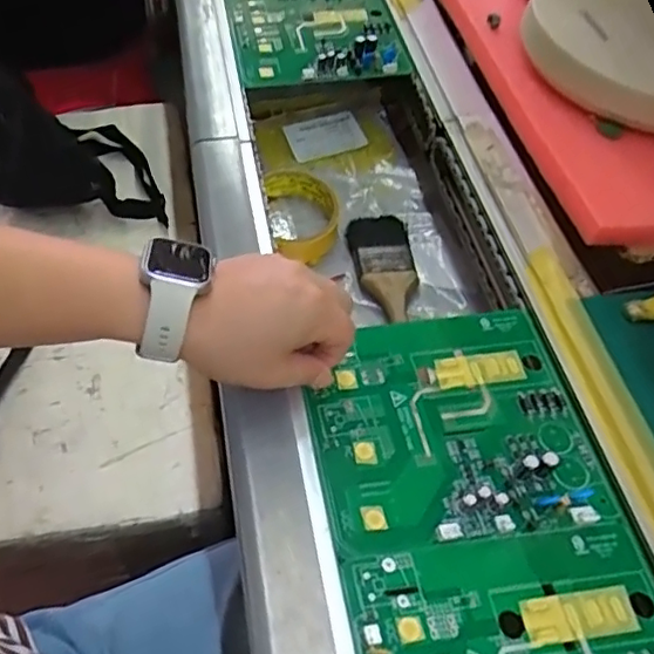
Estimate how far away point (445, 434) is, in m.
0.389
